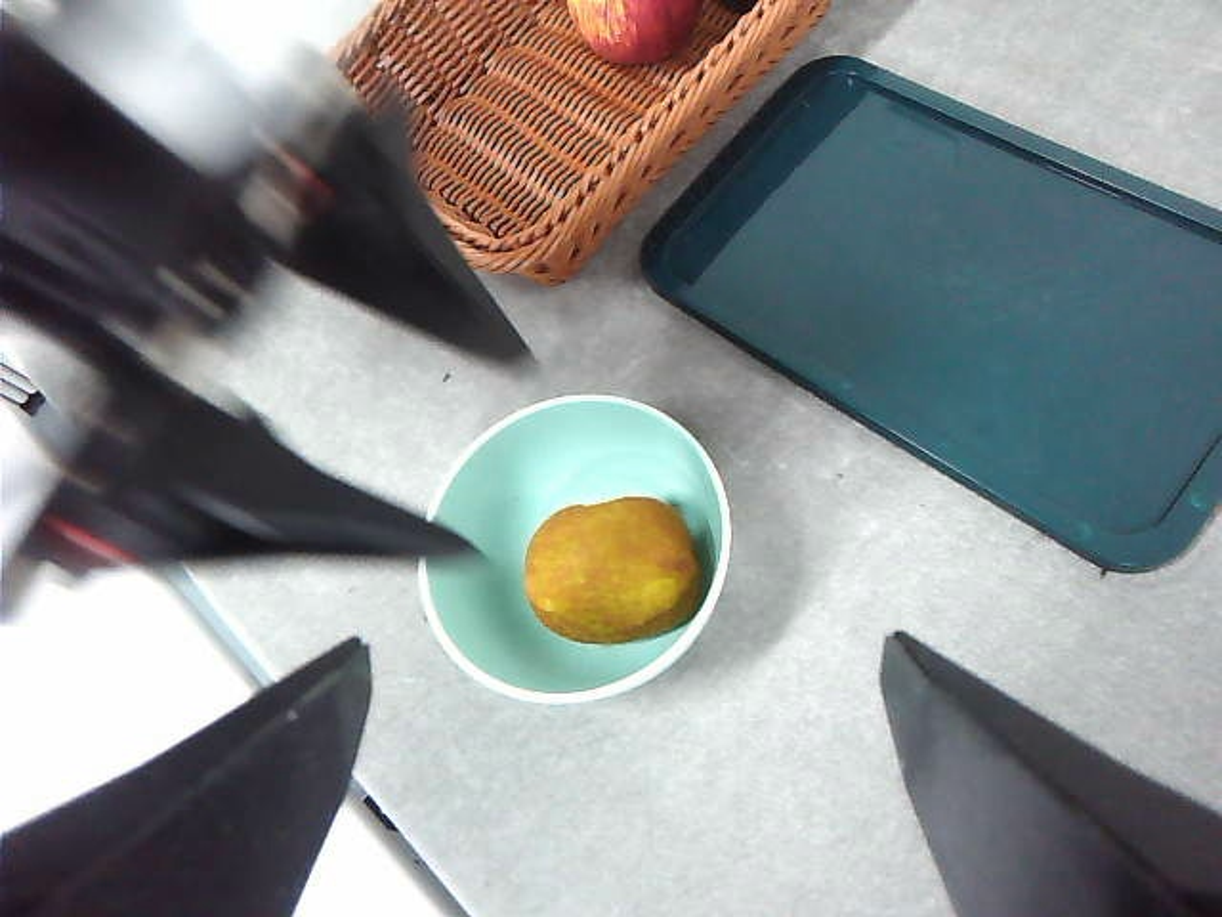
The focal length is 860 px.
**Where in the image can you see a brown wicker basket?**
[518, 134]

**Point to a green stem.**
I can't see the green stem here.

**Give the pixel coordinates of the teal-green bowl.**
[501, 480]

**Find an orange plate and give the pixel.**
I can't see the orange plate here.

